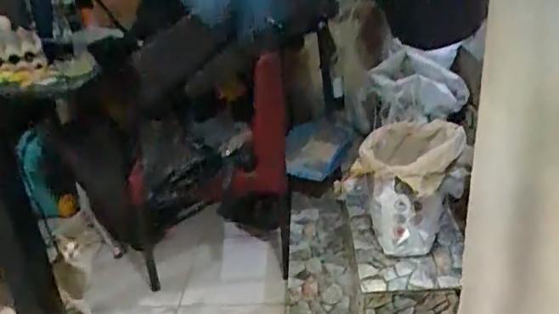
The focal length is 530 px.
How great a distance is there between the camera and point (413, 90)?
1641 mm

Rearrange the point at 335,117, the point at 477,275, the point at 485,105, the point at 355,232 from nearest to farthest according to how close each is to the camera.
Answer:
the point at 485,105 < the point at 477,275 < the point at 355,232 < the point at 335,117

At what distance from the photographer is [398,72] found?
6.044 feet

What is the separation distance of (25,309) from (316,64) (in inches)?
42.16

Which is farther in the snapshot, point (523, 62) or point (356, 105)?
point (356, 105)

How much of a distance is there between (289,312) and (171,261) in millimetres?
860

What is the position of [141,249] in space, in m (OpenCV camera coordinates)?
(-0.574, 0.387, 2.199)

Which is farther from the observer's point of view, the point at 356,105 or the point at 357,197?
the point at 356,105

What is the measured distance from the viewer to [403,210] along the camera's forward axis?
4.476ft

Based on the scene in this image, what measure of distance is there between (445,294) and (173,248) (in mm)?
1227

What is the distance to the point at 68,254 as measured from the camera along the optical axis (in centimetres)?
163.6

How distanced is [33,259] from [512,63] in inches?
41.46

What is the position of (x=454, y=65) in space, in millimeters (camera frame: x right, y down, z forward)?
(571, -297, 1722)

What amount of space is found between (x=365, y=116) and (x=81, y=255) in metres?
1.13

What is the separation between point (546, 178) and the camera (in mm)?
783

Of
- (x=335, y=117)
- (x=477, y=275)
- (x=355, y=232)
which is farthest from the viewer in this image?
(x=335, y=117)

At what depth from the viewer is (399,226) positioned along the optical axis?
137.2 cm

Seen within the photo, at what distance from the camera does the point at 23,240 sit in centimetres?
113.5

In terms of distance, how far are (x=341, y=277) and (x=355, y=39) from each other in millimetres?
745

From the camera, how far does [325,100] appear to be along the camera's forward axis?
78.58 inches

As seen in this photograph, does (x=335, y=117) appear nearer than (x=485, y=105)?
No

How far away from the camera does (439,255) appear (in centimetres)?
143.2

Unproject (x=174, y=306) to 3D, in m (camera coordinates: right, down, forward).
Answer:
(-0.351, 0.502, 1.771)
